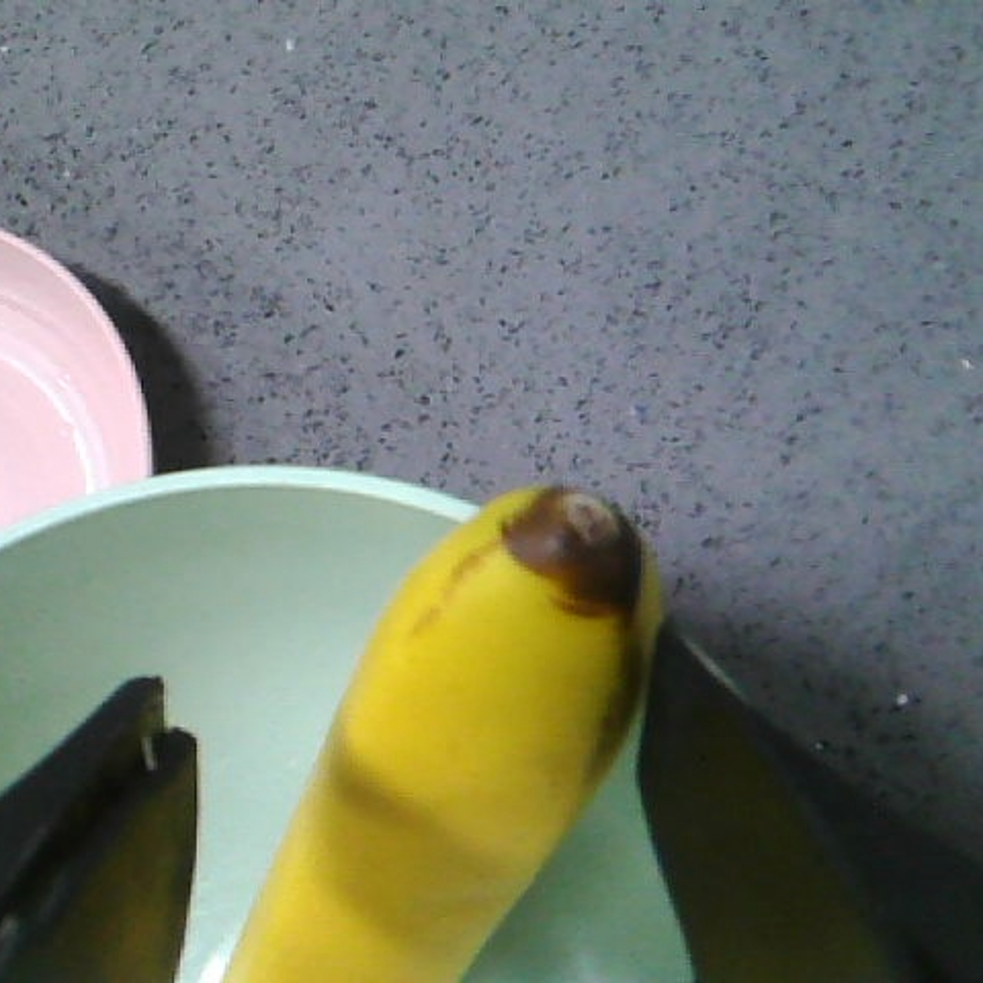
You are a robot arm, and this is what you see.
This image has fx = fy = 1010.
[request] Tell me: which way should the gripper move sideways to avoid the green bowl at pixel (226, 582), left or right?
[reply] right
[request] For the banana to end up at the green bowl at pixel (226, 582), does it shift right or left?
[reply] left
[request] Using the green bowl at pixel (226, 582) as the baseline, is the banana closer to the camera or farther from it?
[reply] closer
